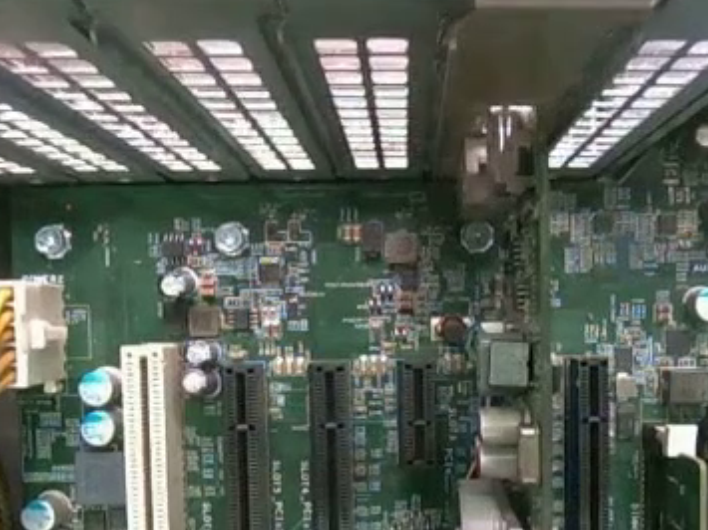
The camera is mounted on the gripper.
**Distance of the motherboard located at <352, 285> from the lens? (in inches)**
Somewhere near 7.5 in.

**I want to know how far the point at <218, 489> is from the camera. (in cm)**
Its depth is about 18.8 cm.

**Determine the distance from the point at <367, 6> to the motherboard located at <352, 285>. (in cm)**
It's about 10.7 cm.

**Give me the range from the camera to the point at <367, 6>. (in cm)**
8.9 cm or so.

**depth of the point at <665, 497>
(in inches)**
Close to 6.8 in.

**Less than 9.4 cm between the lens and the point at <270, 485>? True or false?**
False

